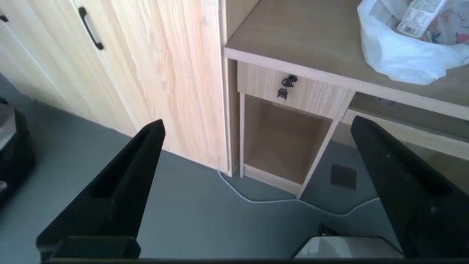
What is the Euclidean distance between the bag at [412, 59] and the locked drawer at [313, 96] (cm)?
20.9
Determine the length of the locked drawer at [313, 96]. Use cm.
28.8
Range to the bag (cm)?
48.4
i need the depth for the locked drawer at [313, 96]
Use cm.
61.1
